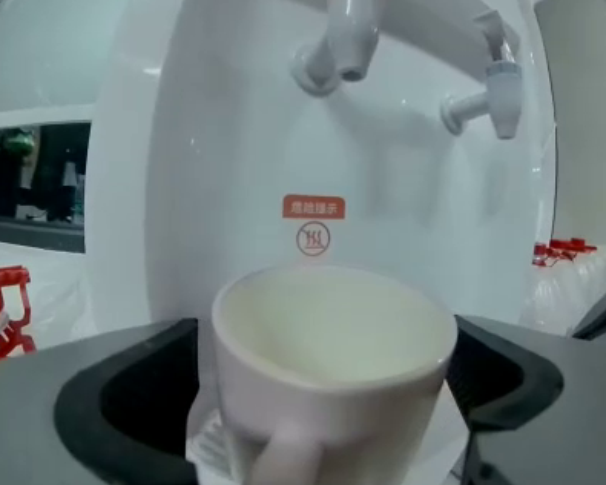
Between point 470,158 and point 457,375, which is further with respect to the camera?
point 470,158

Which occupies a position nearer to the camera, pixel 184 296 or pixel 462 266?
pixel 184 296

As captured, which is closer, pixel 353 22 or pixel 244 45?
pixel 353 22

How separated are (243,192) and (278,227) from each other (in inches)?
0.93

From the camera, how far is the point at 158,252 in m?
0.113

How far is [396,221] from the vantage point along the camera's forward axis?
13.0 cm

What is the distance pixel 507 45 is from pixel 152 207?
21.4cm

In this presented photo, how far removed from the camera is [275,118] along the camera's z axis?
101 mm

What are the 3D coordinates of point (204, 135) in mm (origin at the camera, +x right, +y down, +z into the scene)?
(-45, -46, 94)

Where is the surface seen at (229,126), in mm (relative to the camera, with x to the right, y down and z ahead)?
(-35, -52, 96)

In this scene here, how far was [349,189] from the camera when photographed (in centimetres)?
11.8

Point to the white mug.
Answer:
(335, 410)

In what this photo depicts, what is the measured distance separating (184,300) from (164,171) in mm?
64

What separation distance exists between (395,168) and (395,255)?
5.3 cm

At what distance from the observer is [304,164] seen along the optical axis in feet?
0.360

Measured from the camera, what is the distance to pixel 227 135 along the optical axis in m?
0.097

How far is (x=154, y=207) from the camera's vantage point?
3.70 inches

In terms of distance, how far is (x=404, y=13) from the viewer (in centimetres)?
9.9
